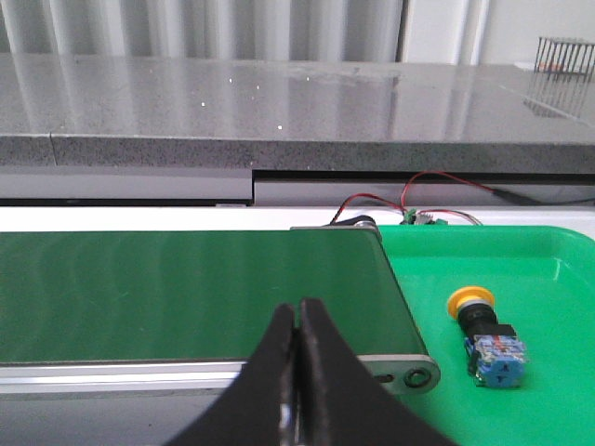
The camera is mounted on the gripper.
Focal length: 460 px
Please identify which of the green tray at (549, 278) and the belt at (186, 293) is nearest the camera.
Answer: The belt.
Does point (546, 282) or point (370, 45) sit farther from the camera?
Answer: Point (370, 45).
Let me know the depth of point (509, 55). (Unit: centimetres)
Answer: 113.5 cm.
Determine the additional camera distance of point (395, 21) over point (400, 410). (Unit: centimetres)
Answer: 103.0 cm.
